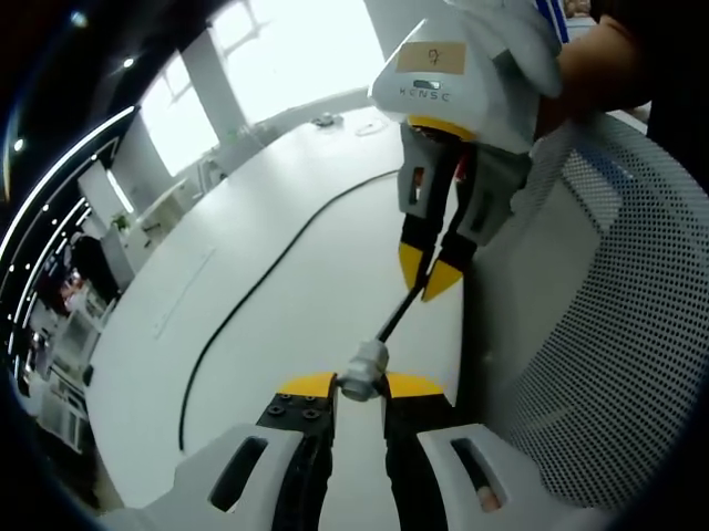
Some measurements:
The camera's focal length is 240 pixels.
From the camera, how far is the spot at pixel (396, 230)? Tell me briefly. About 14.8 in.
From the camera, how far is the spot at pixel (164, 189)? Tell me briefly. About 125.2 in.
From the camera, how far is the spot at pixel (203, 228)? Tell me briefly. About 27.0 in.
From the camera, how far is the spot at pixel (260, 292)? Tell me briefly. About 14.4 in.
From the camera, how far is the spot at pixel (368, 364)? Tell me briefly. About 4.3 in.
